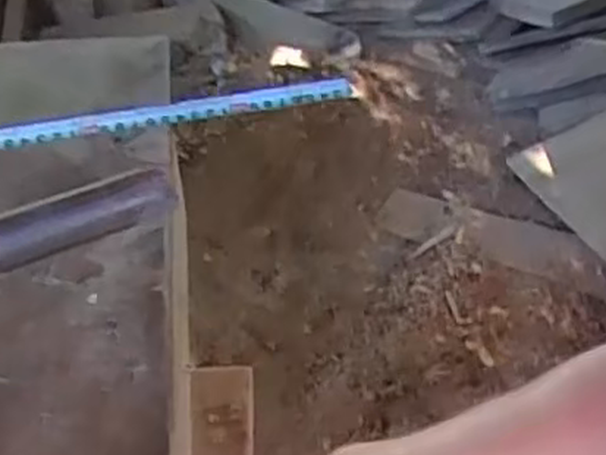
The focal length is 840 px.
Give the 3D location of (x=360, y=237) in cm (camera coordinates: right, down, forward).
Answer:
(10.8, 1.8, 157.6)

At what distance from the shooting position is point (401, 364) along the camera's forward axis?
1.302 meters

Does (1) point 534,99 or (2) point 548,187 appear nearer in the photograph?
(2) point 548,187

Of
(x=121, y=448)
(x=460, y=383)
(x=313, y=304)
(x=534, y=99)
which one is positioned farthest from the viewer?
(x=534, y=99)

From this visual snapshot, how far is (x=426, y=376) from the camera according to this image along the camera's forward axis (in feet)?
4.180

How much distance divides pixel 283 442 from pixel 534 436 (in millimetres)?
948

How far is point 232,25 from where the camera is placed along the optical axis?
6.907ft

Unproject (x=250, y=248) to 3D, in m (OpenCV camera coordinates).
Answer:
(-0.095, 0.038, 1.533)

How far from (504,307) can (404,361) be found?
0.220 meters

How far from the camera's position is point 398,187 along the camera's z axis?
1647mm

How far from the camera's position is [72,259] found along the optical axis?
45.6 centimetres

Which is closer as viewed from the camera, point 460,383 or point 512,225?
point 460,383

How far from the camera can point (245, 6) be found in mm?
2143

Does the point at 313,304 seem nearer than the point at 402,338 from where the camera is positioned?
No

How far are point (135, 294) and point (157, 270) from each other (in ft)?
0.063

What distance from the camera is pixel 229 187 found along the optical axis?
163.9 cm

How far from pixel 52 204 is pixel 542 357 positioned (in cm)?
105.5

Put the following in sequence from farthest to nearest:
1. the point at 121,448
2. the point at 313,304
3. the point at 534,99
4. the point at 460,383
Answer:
the point at 534,99 → the point at 313,304 → the point at 460,383 → the point at 121,448

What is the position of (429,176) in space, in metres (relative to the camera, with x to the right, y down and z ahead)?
(0.260, -0.104, 1.714)

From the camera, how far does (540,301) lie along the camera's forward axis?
1.411 meters

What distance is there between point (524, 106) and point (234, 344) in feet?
2.759

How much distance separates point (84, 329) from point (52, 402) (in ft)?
0.155

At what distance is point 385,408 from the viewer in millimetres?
1238
